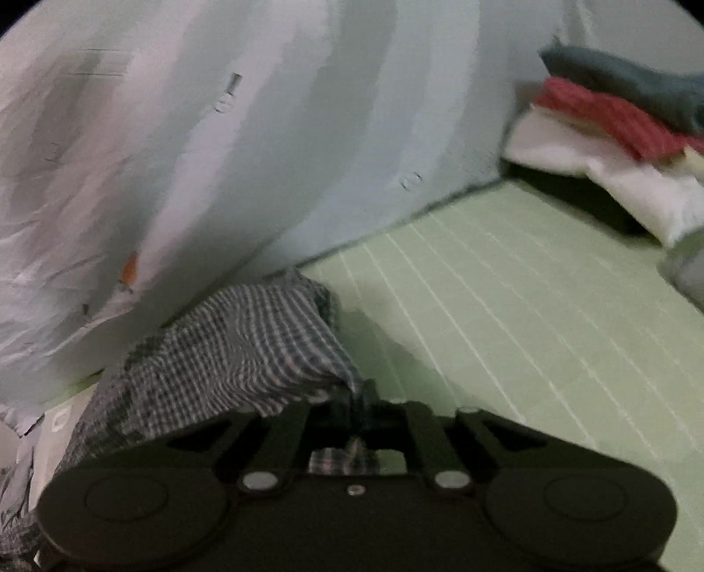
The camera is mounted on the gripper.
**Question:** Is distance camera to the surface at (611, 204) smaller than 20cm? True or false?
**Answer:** false

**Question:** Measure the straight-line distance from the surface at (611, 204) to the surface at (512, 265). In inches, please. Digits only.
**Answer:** 6.3

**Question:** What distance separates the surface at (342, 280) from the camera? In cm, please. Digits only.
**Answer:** 43.8

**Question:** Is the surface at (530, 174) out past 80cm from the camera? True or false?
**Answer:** false

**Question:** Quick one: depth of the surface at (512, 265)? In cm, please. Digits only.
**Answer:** 35.0

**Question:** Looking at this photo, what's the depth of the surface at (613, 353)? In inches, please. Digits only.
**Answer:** 8.8

